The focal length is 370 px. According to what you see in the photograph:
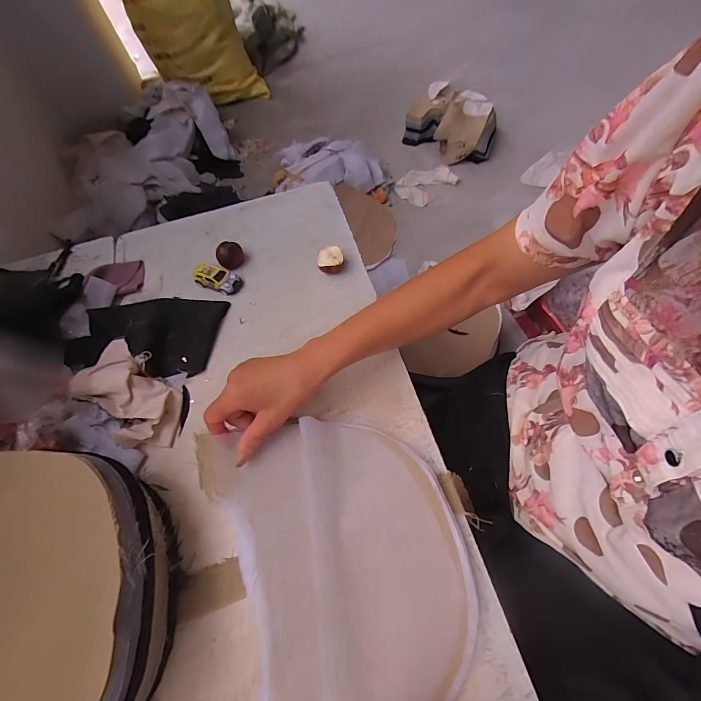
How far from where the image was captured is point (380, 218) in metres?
1.108

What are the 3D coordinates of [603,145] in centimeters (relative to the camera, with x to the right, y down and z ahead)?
(16.4, -13.3, 24.2)

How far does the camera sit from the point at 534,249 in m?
0.306

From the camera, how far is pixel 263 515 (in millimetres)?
340

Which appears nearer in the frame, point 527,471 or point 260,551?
point 260,551

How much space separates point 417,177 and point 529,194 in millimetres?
333

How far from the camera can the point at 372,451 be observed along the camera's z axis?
365 mm

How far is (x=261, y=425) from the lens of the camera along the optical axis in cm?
35.0

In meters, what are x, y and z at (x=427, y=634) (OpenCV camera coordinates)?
(0.061, 0.224, 0.295)

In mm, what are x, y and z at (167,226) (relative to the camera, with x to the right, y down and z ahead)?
(-273, -185, 558)

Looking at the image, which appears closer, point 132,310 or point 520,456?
point 520,456

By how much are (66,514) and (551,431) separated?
1.646ft

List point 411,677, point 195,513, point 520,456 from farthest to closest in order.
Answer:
1. point 520,456
2. point 195,513
3. point 411,677

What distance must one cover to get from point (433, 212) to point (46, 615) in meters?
1.067

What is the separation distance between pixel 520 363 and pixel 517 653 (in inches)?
11.77

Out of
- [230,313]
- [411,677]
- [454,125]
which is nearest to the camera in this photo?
[411,677]

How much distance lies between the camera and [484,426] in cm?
44.0

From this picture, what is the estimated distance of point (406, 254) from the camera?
1021 millimetres

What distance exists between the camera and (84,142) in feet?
3.759

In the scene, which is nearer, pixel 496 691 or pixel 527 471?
pixel 496 691

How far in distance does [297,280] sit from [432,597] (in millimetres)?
377

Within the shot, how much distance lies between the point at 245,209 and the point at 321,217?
127 millimetres

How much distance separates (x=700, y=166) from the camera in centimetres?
19.0
